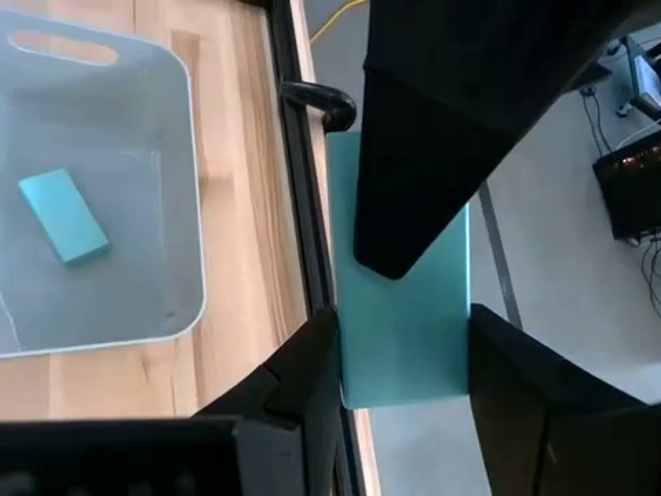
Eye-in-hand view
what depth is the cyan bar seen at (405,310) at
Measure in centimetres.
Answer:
9.4
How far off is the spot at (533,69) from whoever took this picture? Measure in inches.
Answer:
2.4
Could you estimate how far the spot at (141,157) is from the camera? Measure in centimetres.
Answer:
35.5
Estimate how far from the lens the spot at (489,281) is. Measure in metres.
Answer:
1.779
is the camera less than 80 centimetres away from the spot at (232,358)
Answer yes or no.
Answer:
yes
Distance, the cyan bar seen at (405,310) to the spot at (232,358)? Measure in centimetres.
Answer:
27.7
